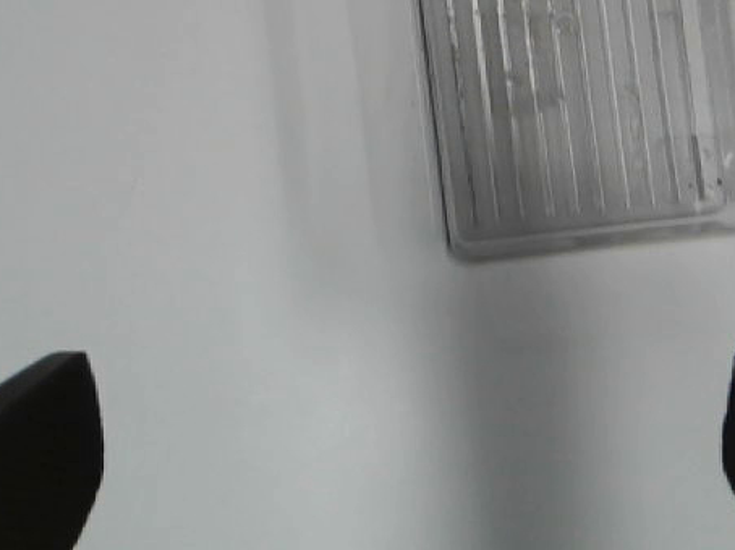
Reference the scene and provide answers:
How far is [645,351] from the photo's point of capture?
346 millimetres

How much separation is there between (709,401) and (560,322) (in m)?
0.072

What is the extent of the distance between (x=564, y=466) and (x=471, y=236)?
0.347 feet

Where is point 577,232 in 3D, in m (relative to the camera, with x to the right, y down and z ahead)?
(0.091, -0.019, 0.344)

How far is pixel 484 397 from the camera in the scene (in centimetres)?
35.0

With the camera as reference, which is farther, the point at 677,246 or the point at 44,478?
the point at 677,246

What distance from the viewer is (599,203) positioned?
1.124ft

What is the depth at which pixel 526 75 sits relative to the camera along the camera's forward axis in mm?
340

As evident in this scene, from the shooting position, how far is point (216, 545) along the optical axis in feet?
1.171

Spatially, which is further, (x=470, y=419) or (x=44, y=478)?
(x=470, y=419)

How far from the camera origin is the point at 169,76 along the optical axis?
0.346 m

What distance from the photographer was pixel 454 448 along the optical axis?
1.152 feet

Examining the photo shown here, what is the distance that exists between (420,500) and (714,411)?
0.132 metres

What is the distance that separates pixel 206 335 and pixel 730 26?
26.5cm

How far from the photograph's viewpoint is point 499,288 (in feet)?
1.139

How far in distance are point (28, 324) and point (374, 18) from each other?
19.8cm

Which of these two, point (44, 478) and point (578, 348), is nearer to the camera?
point (44, 478)

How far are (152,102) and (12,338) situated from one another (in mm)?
117

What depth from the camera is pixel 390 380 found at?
35.1 centimetres

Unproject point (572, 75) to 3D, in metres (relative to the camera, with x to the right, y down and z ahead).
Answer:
(0.090, -0.087, 0.339)

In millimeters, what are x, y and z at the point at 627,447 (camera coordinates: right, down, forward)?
(112, 74, 348)
